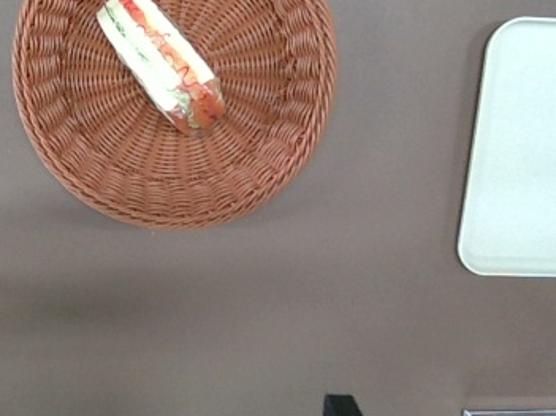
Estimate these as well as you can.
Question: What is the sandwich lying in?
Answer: The woven basket

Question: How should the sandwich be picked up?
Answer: Grip it gently by its sides so the soft bread and filling aren't squashed.

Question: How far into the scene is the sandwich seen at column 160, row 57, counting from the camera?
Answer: 0.500 metres

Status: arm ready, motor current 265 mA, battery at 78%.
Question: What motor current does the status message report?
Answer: 265 mA

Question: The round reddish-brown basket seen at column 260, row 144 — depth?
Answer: 0.608 metres

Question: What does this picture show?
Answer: A wrapped sandwich lies in a round woven basket on a grey-brown surface, with a pale tray off to the right.

